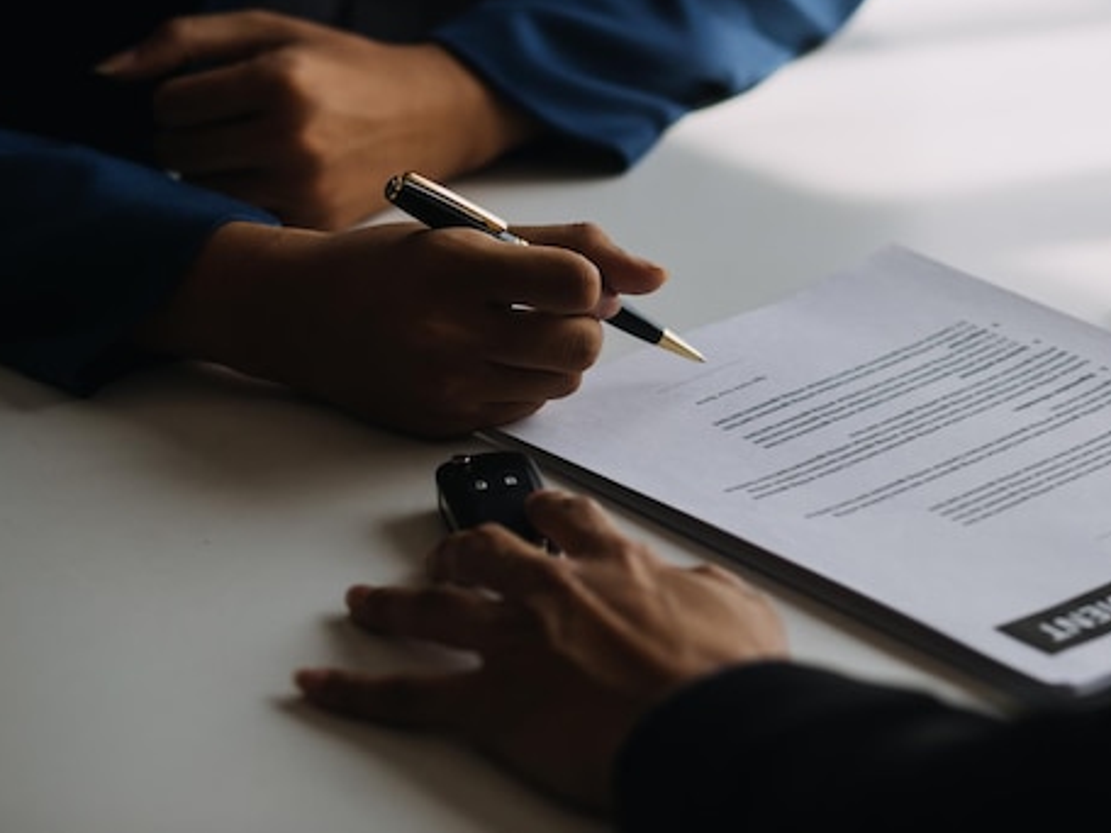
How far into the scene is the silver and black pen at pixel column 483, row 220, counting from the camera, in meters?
Maybe 1.231 m.

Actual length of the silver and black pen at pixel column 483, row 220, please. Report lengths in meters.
Maybe 0.131 m.

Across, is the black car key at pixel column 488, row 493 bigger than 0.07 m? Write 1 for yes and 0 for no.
0

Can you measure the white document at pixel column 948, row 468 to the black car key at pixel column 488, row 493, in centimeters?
My estimate is 15.7 cm.

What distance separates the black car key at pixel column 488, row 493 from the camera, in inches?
About 45.1 in from the camera.

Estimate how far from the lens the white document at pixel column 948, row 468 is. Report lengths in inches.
Somewhere near 45.7 in.

